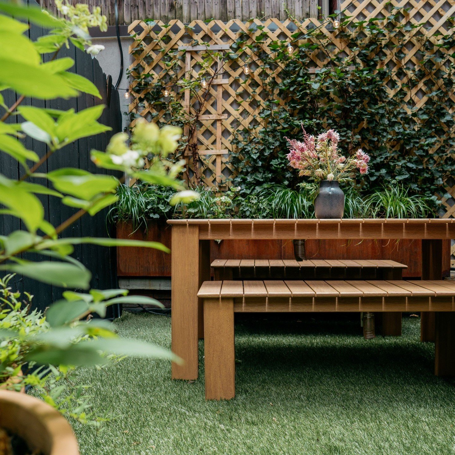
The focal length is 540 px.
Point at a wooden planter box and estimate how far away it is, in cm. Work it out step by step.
Location: (267, 251)
Endpoints: (117, 251), (449, 254)
Span in pixels = √((449 − 117)² + (254 − 251)²) = 332 px
True span ≈ 228.7 cm
Distance = focal length × true span / span in pixels = 540 × 228.7 / 332 = 372.0 cm
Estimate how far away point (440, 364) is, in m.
2.60
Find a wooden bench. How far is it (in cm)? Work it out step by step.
Location: (317, 273)
Endpoints: (214, 260), (401, 278)
Span in pixels = √((401 − 214)² + (278 − 260)²) = 188 px
True span ≈ 116.2 cm
Distance = focal length × true span / span in pixels = 540 × 116.2 / 188 = 333.8 cm
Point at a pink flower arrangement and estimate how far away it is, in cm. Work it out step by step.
Location: (324, 158)
Endpoints: (289, 148), (367, 168)
Span in pixels = √((367 − 289)² + (168 − 148)²) = 81 px
True span ≈ 42.3 cm
Distance = focal length × true span / span in pixels = 540 × 42.3 / 81 = 282.0 cm
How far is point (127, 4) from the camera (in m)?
4.37
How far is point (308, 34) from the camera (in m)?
4.03
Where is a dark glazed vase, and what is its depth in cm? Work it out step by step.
Location: (329, 200)
Endpoints: (328, 218), (330, 181)
Span in pixels = √((330 − 328)² + (218 − 181)²) = 37 px
True span ≈ 18.8 cm
Distance = focal length × true span / span in pixels = 540 × 18.8 / 37 = 274.4 cm
